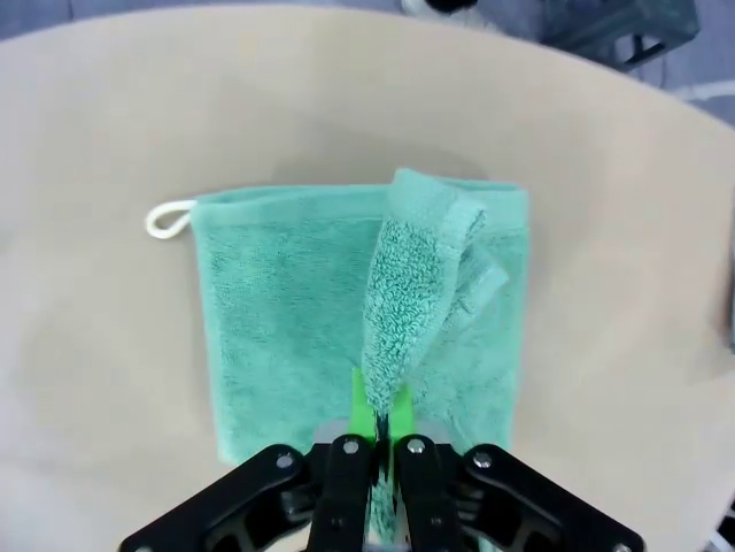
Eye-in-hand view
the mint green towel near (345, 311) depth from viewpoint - 9 in.
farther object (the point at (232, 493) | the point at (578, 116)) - The point at (578, 116).
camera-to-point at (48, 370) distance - 9 in.
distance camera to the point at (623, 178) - 10 in.
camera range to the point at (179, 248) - 9 in.
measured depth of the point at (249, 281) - 9 in.
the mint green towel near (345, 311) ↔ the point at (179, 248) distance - 4 in.
